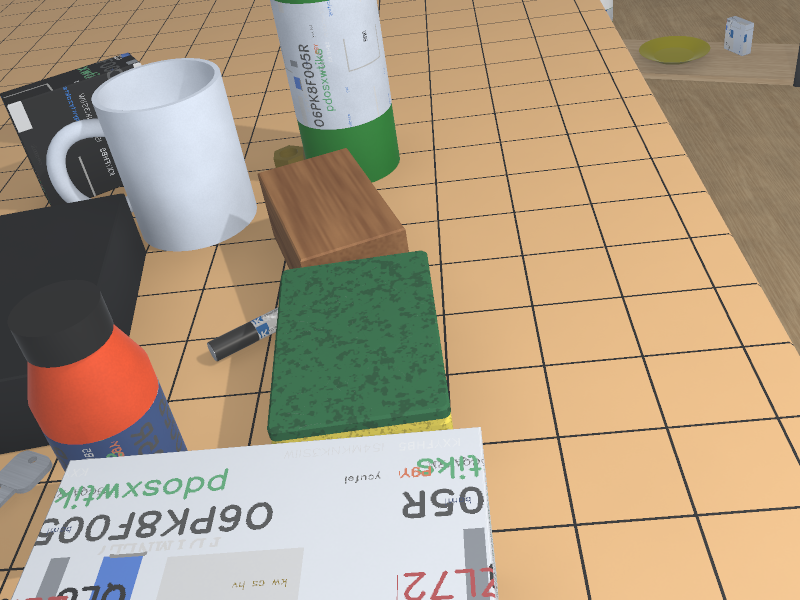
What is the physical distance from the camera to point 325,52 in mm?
473

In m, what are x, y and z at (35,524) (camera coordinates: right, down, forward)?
(-0.147, 0.091, 0.342)

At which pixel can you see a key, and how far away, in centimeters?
[22, 474], 36.1 centimeters

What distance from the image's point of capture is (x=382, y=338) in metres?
0.342

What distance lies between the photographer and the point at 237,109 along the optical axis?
64.4cm

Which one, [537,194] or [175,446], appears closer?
[175,446]

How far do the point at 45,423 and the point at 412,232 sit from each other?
244 mm

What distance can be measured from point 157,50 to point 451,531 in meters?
0.667

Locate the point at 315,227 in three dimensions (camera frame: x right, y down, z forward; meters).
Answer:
(-0.041, -0.035, 0.413)

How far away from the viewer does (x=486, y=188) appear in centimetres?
50.3

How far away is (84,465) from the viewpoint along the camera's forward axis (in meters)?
0.260

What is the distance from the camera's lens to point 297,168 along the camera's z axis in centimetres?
46.4

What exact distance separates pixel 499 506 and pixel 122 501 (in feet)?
0.459

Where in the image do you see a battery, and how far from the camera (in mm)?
(243, 335), 407 mm

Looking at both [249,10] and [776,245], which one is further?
[776,245]

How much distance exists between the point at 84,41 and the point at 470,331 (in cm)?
60.5

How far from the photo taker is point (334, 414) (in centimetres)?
31.1

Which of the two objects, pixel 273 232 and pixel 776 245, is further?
pixel 776 245

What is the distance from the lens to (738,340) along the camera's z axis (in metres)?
0.372
